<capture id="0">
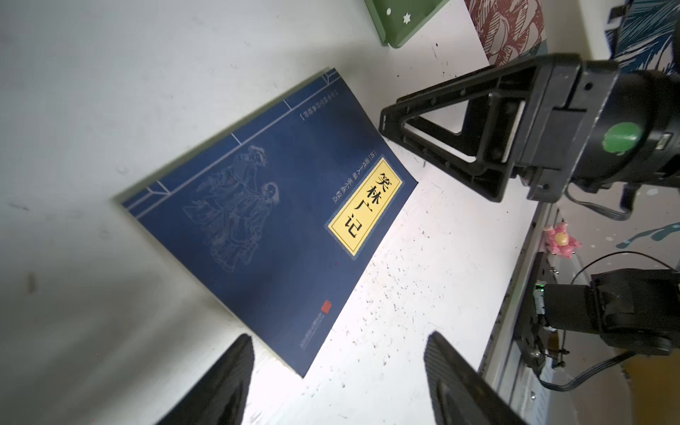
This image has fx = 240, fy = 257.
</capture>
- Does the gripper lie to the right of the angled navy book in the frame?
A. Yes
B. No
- A
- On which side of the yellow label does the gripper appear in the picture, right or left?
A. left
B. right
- A
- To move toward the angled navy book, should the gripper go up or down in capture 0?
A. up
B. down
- A
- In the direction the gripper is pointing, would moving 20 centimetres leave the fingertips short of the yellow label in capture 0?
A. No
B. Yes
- A
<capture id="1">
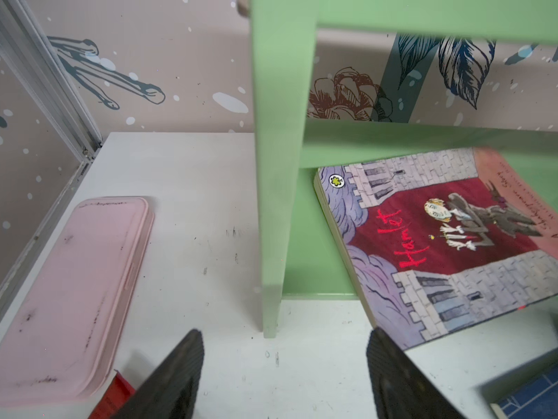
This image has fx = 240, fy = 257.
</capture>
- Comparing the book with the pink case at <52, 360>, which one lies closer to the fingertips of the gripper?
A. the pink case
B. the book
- B
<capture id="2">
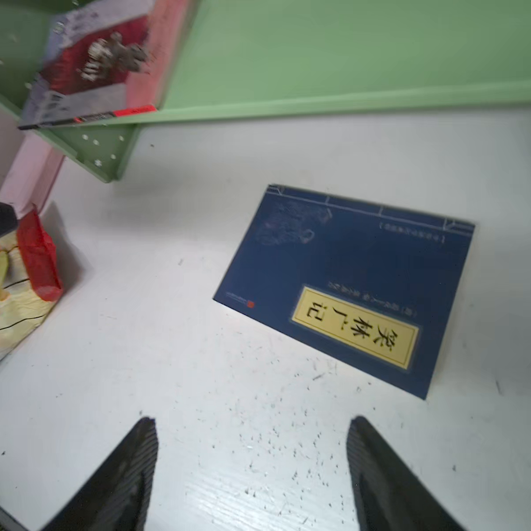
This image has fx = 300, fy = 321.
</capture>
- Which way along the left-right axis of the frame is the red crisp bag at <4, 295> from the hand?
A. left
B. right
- A
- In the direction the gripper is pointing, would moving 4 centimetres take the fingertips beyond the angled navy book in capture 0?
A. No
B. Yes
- A
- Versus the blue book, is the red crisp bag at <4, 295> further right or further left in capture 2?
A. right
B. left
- B
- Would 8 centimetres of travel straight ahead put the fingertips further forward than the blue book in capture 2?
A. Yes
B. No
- B
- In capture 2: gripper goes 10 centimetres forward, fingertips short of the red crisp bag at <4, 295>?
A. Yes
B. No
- A
